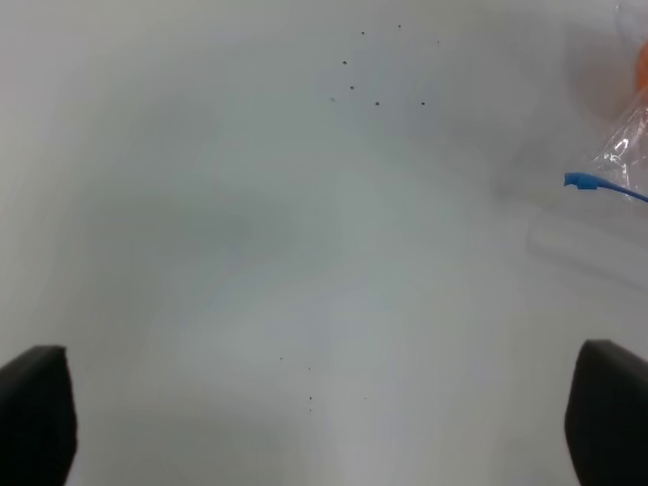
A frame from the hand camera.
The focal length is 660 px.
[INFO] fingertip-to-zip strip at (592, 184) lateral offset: 18.7 cm to the right.
